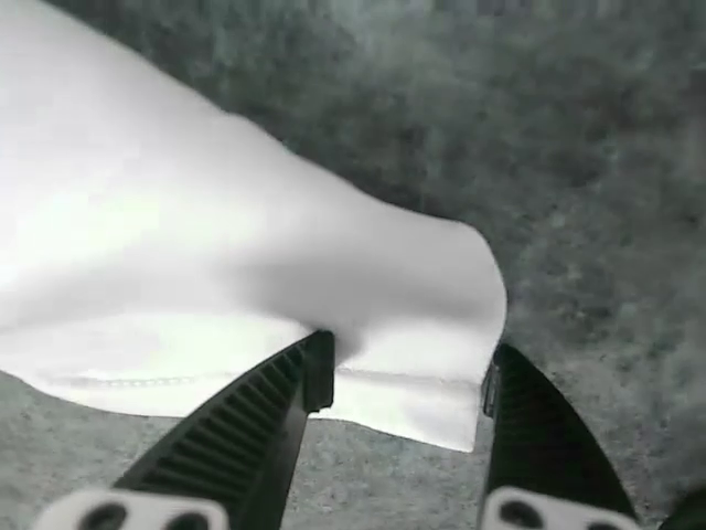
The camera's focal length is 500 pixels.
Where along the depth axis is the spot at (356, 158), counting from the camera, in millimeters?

Approximately 86 millimeters.

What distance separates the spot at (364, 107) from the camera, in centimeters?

Approximately 8.0 centimeters.

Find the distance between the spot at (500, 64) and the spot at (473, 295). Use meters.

Approximately 0.046 meters.

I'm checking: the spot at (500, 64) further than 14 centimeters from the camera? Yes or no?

No.

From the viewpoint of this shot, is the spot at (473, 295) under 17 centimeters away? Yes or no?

Yes.

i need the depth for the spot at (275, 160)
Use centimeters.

Approximately 8.7 centimeters.

